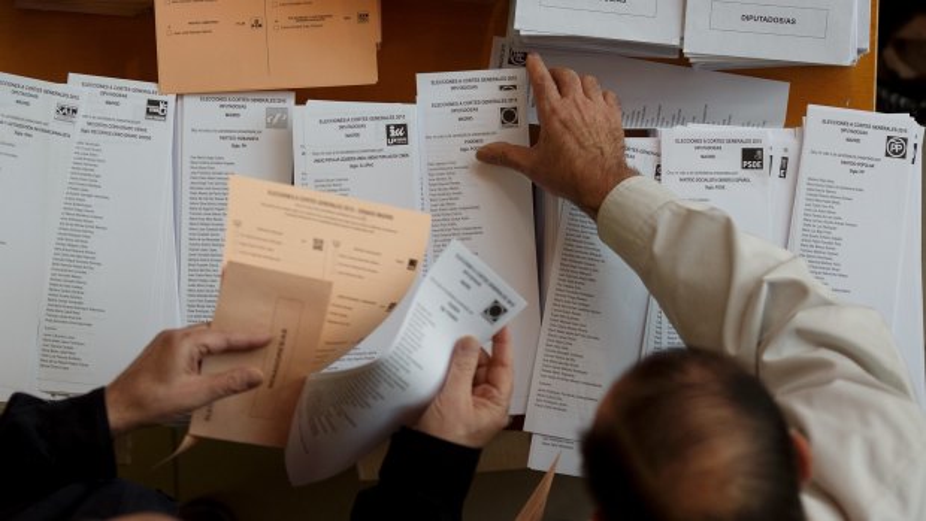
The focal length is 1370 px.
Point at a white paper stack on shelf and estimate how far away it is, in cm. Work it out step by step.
Location: (665, 88)
Edges: (492, 55), (784, 112)
Size in the image = √((784 - 492)² + (112 - 55)²) = 298 px
Actual size ≈ 27.2 cm
Distance = focal length · actual size / size in the image = 1370 · 27.2 / 298 = 125.0 cm
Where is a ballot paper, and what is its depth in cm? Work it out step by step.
Location: (481, 187)
Edges: (457, 73), (523, 411)
Size in the image = √((523 - 457)² + (411 - 73)²) = 344 px
Actual size ≈ 29.9 cm
Distance = focal length · actual size / size in the image = 1370 · 29.9 / 344 = 119.1 cm
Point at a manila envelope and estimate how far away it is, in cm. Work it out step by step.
Location: (275, 360)
Edges: (242, 441), (283, 273)
Size in the image = √((283 - 242)² + (441 - 273)²) = 173 px
Actual size ≈ 12.6 cm
Distance = focal length · actual size / size in the image = 1370 · 12.6 / 173 = 99.8 cm
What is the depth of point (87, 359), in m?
1.18
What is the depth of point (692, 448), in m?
0.89
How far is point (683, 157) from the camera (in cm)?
120.1
